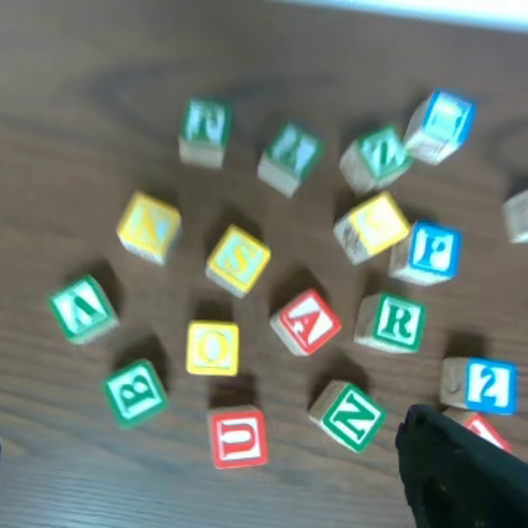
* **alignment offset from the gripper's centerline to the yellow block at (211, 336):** Right: 0.011 m, then down: 0.091 m.
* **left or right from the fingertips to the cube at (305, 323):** Right.
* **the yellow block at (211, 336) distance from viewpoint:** 0.284 m.
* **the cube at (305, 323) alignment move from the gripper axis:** Right: 0.068 m, then down: 0.086 m.
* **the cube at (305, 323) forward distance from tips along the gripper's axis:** 0.172 m.
